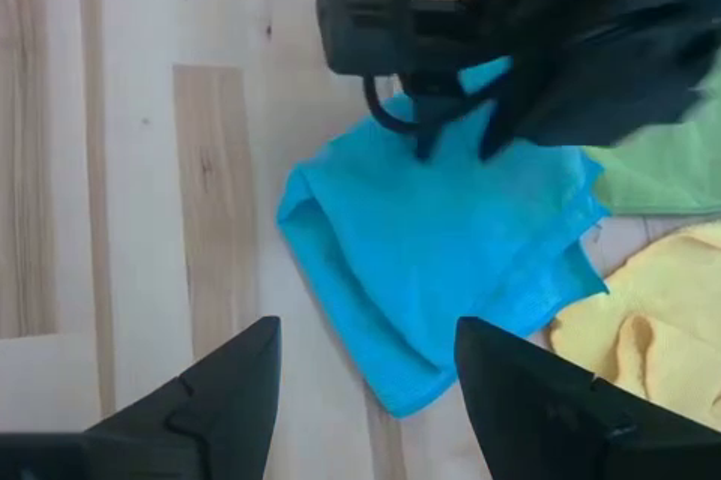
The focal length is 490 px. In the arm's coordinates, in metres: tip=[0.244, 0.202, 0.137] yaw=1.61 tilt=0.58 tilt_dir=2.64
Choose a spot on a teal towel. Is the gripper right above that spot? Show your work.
Teal towel: pixel (436, 240)
Spot straight below the gripper: (248, 323)
Gap right in the image ≈ 0.104 m
Gap up in the image ≈ 0.047 m
Image right, in the arm's axes = (cos(yaw), sin(yaw)) = (cos(1.61), sin(1.61)) = (-0.039, 0.999)
Image up, in the arm's axes = (-sin(yaw), cos(yaw)) = (-0.999, -0.039)
Move = gap right * image right + gap up * image up = 0.104 * (-0.039, 0.999) + 0.047 * (-0.999, -0.039) = (-0.051, 0.102) m
Target = tip + move = (0.244, 0.202) + (-0.051, 0.102) = (0.193, 0.304) m
Distance to move = sqrt((-0.051)^2 + 0.102^2) = 0.114 m
Lined up (within 0.02 m)? 0.114 >= 0.02, so no
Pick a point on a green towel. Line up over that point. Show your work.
Green towel: pixel (693, 167)
Spot straight below the gripper: (248, 323)
Gap right in the image ≈ 0.349 m
Gap up in the image ≈ 0.122 m
Image right, in the arm's axes = (cos(yaw), sin(yaw)) = (cos(1.61), sin(1.61)) = (-0.039, 0.999)
Image up, in the arm's axes = (-sin(yaw), cos(yaw)) = (-0.999, -0.039)
Move = gap right * image right + gap up * image up = 0.349 * (-0.039, 0.999) + 0.122 * (-0.999, -0.039) = (-0.135, 0.344) m
Target = tip + move = (0.244, 0.202) + (-0.135, 0.344) = (0.109, 0.546) m
Distance to move = sqrt((-0.135)^2 + 0.344^2) = 0.370 m
Lined up already (within 0.02 m)? 0.370 >= 0.02, so no
